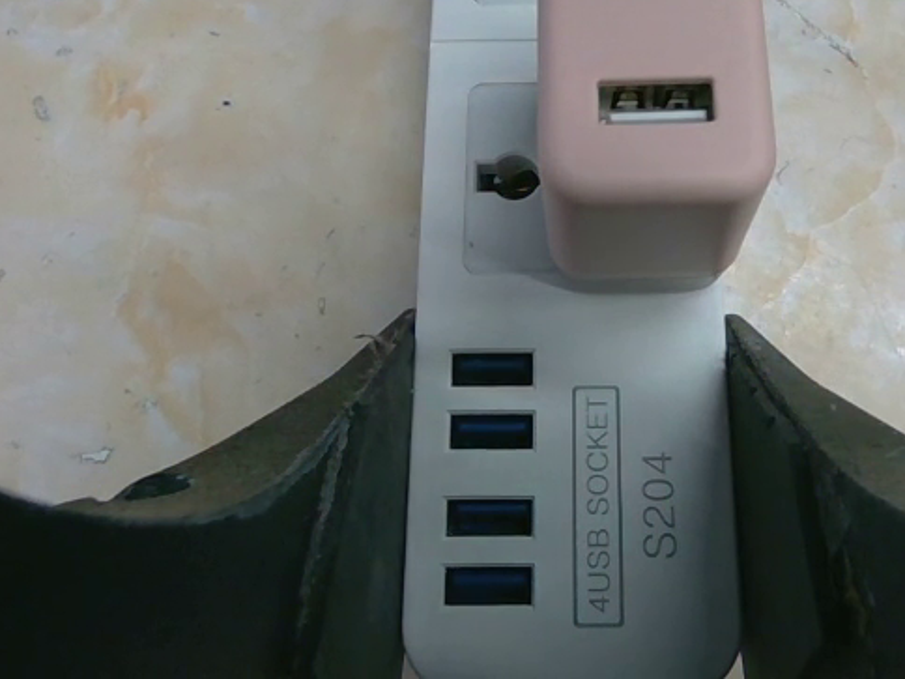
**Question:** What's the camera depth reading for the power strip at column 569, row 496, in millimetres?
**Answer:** roughly 117 millimetres

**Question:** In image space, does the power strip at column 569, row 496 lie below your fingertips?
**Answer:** yes

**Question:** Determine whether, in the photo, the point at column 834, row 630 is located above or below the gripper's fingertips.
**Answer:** below

